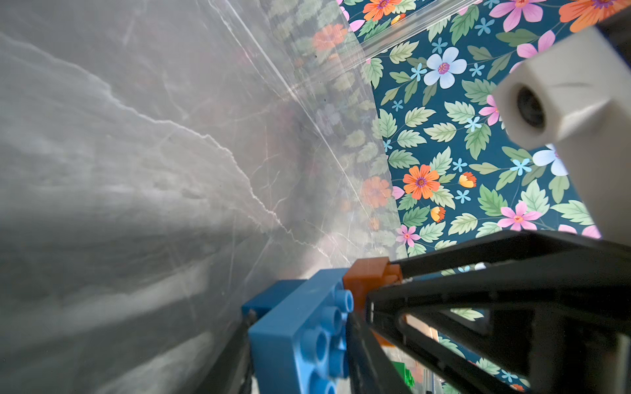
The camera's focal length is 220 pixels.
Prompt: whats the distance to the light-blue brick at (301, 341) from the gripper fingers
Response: 0.030m

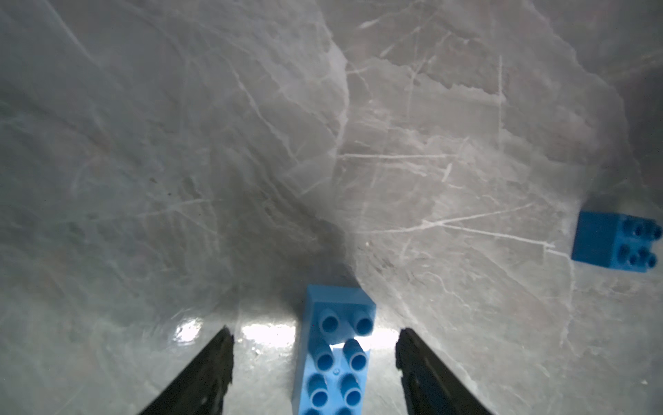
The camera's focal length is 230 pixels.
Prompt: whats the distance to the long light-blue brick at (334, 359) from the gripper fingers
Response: 0.016m

